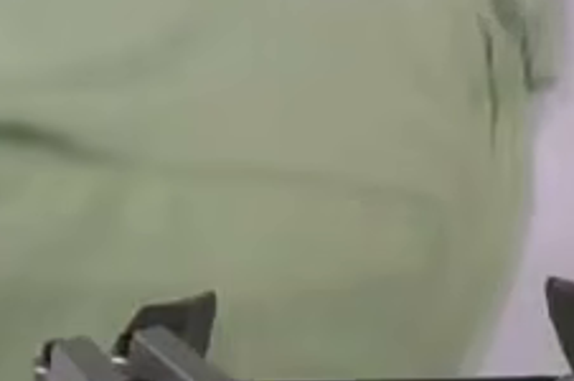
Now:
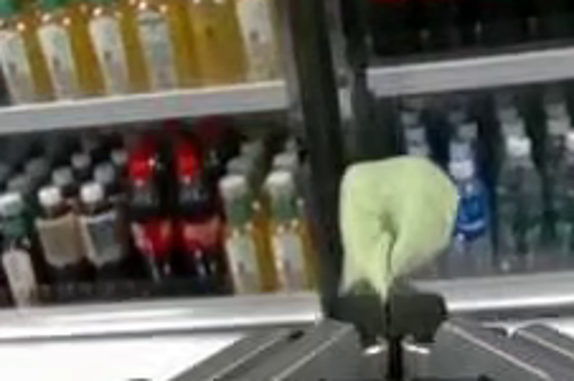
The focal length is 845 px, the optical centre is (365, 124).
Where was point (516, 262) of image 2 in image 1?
out of view
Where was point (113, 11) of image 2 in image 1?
out of view
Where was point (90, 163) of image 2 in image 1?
out of view
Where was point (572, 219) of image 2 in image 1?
out of view
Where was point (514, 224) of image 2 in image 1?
out of view
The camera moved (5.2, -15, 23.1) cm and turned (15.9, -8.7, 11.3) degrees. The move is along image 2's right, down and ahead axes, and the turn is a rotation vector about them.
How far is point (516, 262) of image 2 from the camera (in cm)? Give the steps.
Same point in image 1: out of view, so can't triangulate
Estimated depth: about 121.0 cm
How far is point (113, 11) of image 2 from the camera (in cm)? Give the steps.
Same point in image 1: out of view, so can't triangulate
Estimated depth: about 118.2 cm
